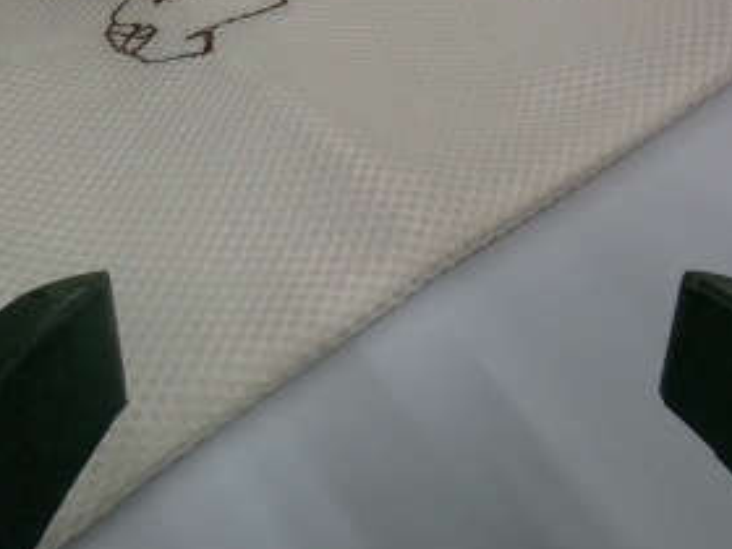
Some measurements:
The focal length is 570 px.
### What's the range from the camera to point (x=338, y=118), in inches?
About 7.1 inches

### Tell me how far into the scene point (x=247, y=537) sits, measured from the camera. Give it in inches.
About 4.9 inches

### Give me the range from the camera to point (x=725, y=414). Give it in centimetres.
About 7.9 centimetres

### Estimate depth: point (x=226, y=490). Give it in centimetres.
About 13.0 centimetres

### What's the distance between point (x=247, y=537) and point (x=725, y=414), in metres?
About 0.097 metres

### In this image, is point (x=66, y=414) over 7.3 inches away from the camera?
Nope

